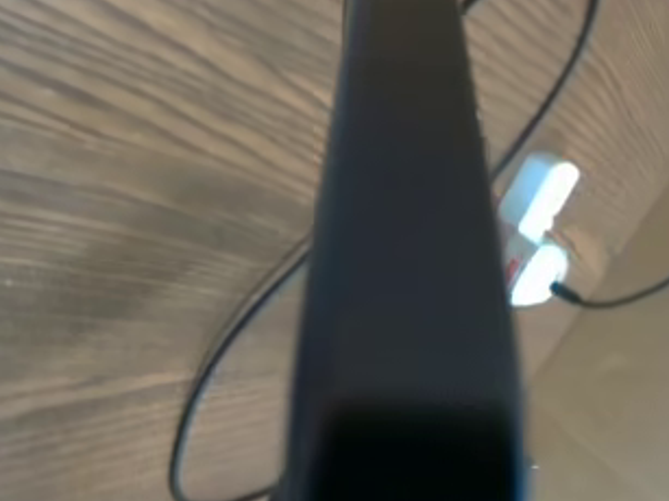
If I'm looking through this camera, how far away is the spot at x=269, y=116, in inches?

roughly 12.2 in

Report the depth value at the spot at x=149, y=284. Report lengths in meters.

roughly 0.318 m

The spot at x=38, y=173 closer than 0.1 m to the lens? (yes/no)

no

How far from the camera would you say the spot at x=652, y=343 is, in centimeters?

roughly 86.0 cm

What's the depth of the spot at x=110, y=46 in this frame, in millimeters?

roughly 238 mm

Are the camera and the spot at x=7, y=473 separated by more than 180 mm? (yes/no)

yes

